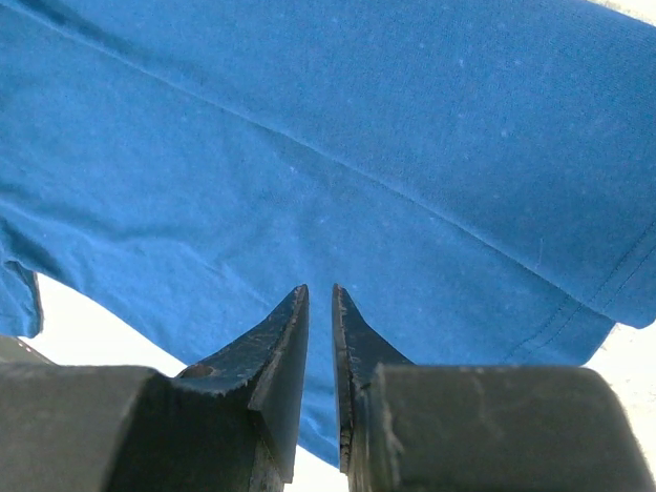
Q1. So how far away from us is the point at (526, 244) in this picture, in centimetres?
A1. Approximately 19.2 centimetres.

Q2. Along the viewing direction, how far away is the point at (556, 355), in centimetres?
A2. Roughly 21.1 centimetres from the viewpoint.

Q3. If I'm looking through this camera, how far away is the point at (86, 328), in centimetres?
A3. Roughly 38.7 centimetres from the viewpoint.

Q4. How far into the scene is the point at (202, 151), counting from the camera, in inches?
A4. The camera is 9.5 inches from the point at (202, 151).

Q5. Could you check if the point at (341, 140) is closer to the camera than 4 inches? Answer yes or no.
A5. No.

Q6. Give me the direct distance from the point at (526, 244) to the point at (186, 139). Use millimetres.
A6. Around 192 millimetres, point to point.

